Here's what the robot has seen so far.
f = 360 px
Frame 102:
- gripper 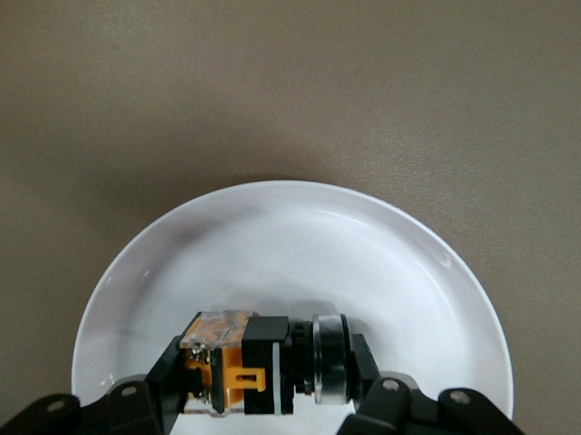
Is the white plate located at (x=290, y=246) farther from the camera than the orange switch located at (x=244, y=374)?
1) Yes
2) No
1) Yes

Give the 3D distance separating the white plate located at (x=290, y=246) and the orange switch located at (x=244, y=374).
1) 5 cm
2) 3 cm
1) 5 cm

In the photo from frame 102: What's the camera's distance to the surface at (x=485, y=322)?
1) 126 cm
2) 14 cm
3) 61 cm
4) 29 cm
2) 14 cm

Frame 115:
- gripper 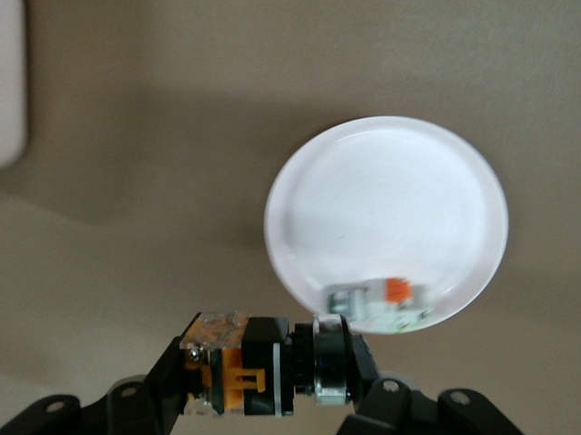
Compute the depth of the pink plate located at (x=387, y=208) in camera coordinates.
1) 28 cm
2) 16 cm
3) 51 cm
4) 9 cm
1) 28 cm

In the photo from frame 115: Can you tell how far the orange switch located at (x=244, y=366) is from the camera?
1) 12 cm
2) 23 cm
1) 12 cm

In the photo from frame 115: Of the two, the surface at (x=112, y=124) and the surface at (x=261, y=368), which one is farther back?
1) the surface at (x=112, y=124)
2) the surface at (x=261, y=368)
1) the surface at (x=112, y=124)

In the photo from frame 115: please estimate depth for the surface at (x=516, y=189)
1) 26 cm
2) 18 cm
1) 26 cm

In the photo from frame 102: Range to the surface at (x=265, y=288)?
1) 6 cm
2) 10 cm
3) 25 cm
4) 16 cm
4) 16 cm

